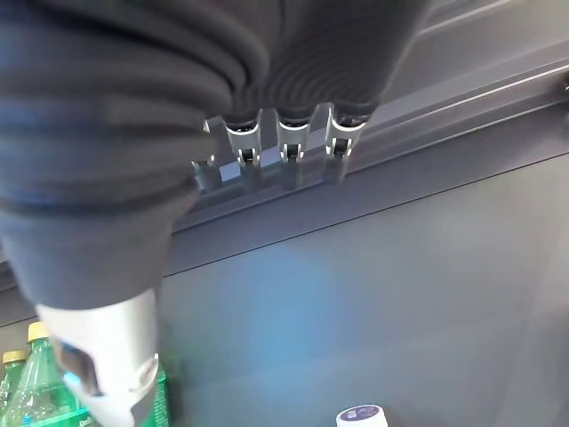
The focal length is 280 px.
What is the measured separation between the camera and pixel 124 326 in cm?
7.1

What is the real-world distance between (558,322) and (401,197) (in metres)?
0.24

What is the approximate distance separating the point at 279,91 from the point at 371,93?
1.02 inches

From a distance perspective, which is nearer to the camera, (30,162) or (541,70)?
(30,162)

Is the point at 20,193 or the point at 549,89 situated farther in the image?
the point at 549,89

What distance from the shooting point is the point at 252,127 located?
13.3 cm

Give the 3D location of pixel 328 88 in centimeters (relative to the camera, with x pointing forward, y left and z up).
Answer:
(7.6, -1.6, 3.8)

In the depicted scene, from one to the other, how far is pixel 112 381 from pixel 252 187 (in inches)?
5.02

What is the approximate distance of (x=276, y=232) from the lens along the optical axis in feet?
1.48

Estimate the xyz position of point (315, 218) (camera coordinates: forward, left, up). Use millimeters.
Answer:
(433, -72, 14)

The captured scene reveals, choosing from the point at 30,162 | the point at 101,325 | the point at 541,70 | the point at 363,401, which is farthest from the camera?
the point at 363,401

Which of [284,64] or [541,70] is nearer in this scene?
[284,64]

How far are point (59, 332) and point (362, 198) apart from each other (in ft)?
1.30

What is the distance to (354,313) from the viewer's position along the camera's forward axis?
413 mm

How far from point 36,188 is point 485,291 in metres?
0.46

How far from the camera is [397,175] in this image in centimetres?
39.4

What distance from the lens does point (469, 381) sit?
1.185ft

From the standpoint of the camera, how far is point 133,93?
0.05m

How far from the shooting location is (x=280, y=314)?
44.1 centimetres

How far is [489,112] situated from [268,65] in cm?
40.7

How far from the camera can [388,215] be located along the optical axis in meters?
0.40

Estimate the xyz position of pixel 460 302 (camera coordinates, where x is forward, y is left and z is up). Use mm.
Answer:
(372, -257, -101)

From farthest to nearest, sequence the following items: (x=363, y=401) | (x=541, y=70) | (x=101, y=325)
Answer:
1. (x=363, y=401)
2. (x=541, y=70)
3. (x=101, y=325)
